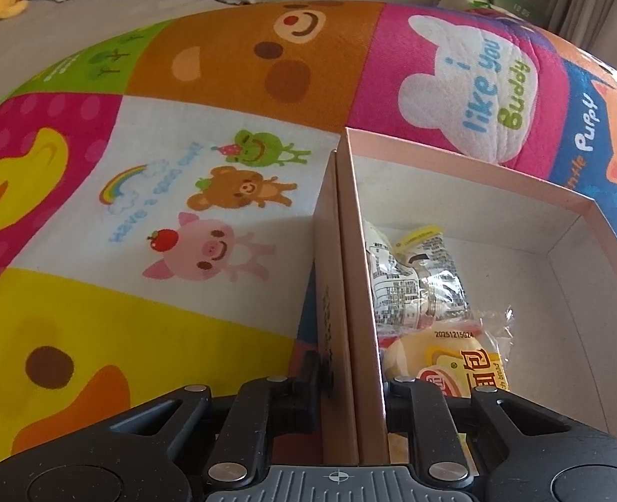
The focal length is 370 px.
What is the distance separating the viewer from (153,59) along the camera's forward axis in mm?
283

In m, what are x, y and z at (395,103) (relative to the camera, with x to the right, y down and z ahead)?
(0.071, -0.125, 0.292)

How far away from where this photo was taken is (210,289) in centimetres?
18.6

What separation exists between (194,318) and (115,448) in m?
0.113

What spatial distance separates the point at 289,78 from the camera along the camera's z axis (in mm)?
286

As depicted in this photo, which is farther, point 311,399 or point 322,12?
point 322,12

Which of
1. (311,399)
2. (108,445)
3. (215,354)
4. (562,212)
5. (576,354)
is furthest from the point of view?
(562,212)

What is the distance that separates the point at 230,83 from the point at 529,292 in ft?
0.918

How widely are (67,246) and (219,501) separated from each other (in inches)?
8.12

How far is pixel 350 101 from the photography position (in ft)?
0.959

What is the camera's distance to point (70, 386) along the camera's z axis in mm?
137

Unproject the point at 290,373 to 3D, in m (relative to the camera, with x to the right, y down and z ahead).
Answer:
(-0.009, 0.055, 0.163)

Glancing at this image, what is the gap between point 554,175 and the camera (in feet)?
0.983

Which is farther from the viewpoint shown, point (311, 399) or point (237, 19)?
point (237, 19)

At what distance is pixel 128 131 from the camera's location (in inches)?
11.23

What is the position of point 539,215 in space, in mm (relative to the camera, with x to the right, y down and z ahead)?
(158, -27, 220)

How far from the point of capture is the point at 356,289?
0.123 m

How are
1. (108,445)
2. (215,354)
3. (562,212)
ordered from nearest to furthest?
(108,445), (215,354), (562,212)

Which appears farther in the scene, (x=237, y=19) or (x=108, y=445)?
(x=237, y=19)

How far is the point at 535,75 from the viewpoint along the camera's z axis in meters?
0.283

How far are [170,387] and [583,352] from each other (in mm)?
251

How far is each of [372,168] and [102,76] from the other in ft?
0.890

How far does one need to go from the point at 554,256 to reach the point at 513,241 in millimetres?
41
